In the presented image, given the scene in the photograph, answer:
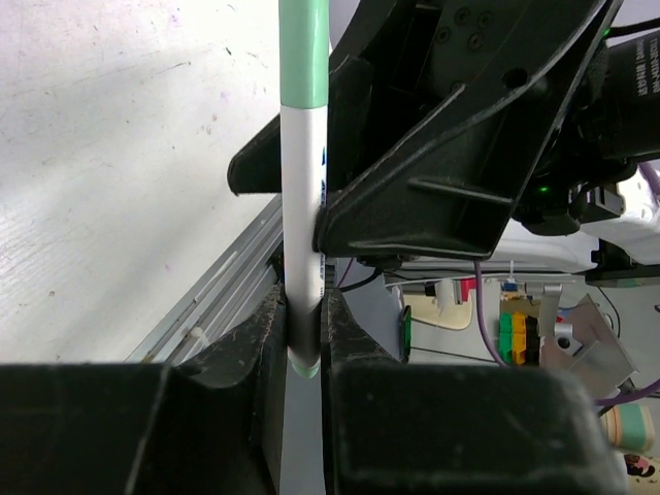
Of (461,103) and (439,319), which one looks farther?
(439,319)

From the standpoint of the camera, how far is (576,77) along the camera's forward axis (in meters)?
0.130

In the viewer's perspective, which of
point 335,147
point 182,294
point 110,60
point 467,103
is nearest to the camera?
point 467,103

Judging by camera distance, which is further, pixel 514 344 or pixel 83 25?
pixel 514 344

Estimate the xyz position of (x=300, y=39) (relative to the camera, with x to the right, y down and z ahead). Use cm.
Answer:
(-0.5, -4.9, 9.3)

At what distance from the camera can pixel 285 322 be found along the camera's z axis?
4.80 inches

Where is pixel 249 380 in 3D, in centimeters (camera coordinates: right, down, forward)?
(-1.2, 2.2, 6.8)

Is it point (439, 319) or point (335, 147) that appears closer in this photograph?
point (335, 147)

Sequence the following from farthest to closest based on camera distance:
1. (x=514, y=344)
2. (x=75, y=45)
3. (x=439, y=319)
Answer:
(x=514, y=344) > (x=439, y=319) > (x=75, y=45)

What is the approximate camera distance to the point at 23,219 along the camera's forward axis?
21.7 centimetres

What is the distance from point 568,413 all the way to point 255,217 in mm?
403

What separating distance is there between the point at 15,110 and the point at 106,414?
0.824ft

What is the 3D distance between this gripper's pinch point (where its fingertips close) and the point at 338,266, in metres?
0.460

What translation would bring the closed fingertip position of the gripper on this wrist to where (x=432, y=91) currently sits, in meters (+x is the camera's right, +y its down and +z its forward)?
(0.051, -0.083, 0.018)

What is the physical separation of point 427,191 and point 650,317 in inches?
113.66

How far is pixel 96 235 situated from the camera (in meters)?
0.257

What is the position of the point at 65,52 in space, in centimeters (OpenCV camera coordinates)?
(-15.4, -11.9, 24.0)

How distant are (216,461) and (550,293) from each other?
84.5 cm

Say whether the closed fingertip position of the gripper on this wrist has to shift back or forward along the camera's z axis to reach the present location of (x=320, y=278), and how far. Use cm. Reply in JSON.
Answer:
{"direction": "back", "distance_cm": 2.1}

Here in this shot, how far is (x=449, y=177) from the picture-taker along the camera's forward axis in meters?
0.136

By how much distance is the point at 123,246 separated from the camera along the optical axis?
27.5 cm

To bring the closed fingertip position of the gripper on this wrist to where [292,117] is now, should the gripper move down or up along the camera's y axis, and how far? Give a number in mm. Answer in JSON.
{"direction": "up", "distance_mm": 51}

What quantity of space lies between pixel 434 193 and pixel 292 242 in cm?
5.1

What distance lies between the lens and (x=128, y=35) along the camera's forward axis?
0.281 meters

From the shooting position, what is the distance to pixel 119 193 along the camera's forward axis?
0.273 meters

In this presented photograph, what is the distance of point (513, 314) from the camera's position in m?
2.817

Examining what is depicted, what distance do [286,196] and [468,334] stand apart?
2882 mm
